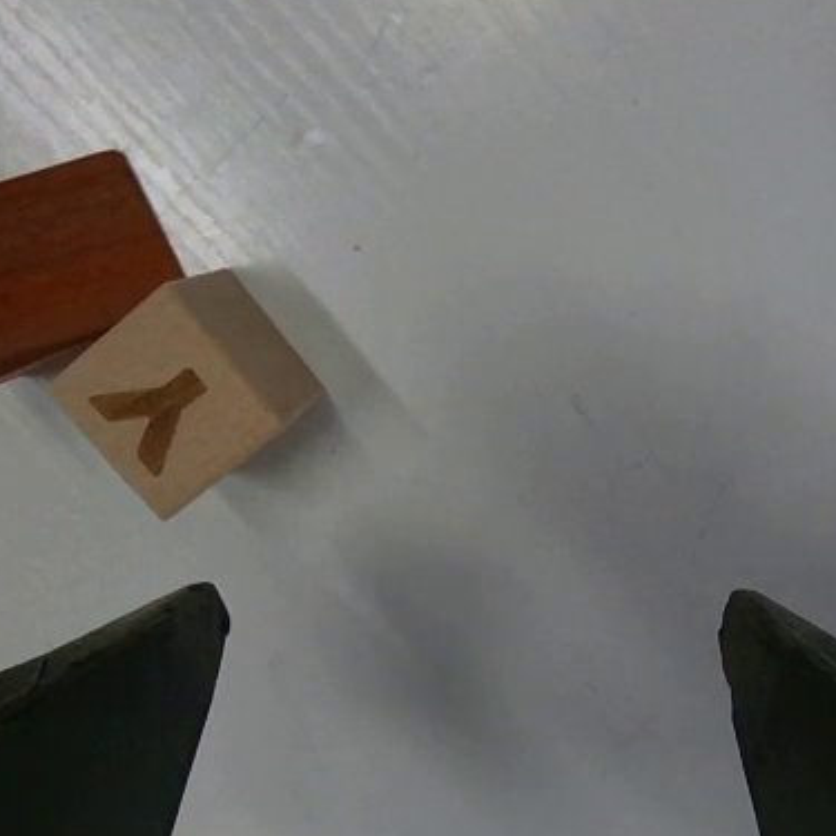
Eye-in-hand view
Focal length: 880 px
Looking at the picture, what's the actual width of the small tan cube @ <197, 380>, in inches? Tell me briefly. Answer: That'd be about 1.5 in.
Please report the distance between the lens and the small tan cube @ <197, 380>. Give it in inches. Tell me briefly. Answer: Estimated at 5.7 in.
